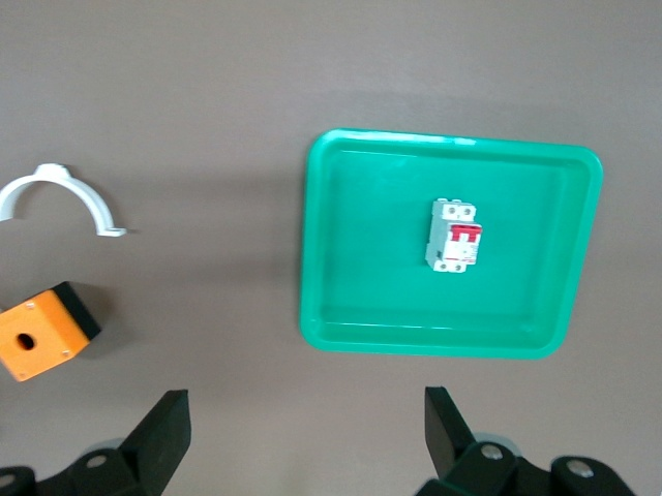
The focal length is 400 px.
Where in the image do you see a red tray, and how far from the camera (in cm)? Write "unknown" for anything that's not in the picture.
unknown

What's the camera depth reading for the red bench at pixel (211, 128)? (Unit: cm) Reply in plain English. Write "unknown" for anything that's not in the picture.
unknown

